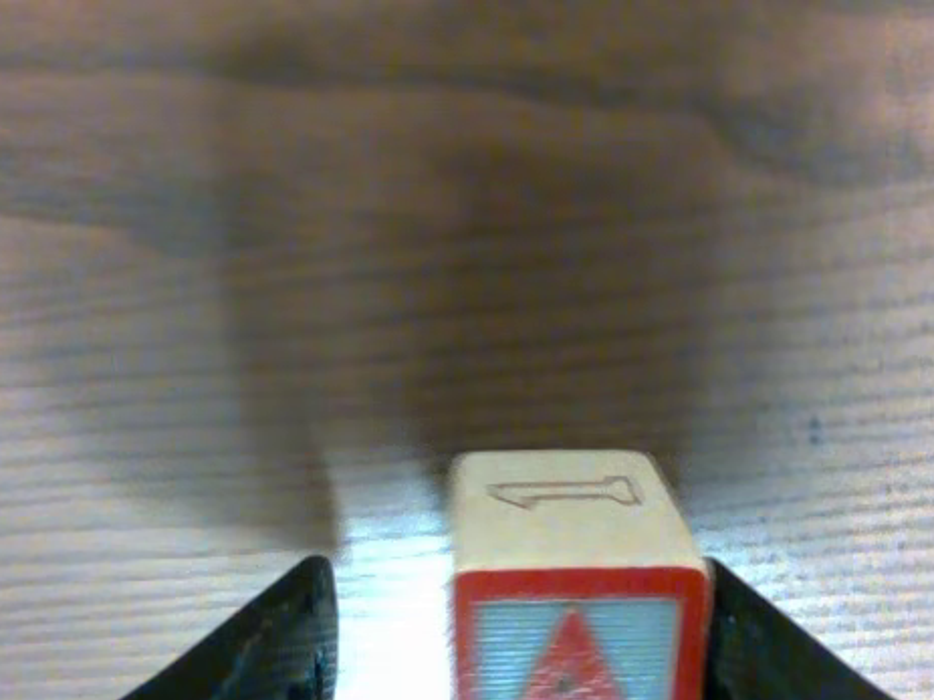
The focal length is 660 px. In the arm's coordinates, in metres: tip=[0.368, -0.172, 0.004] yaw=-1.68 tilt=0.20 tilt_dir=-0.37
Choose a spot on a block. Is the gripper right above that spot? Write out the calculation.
Block: pixel (581, 571)
Spot straight below the gripper: (496, 595)
Error right in the image ≈ 0.008 m
Error up in the image ≈ 0.016 m
Image right, in the arm's axes = (cos(yaw), sin(yaw)) = (cos(-1.68), sin(-1.68)) = (-0.109, -0.994)
Image up, in the arm's axes = (-sin(yaw), cos(yaw)) = (0.994, -0.109)
Move = error right × image right + error up × image up = 0.008 × (-0.109, -0.994) + 0.016 × (0.994, -0.109) = (0.015, -0.010) m
New position = tip + move = (0.368, -0.172) + (0.015, -0.010) = (0.383, -0.182) m
Distance to move = √(0.015² + (-0.010)²) = 0.018 m
Lined up (within 0.02 m)? 0.018 < 0.02, so yes
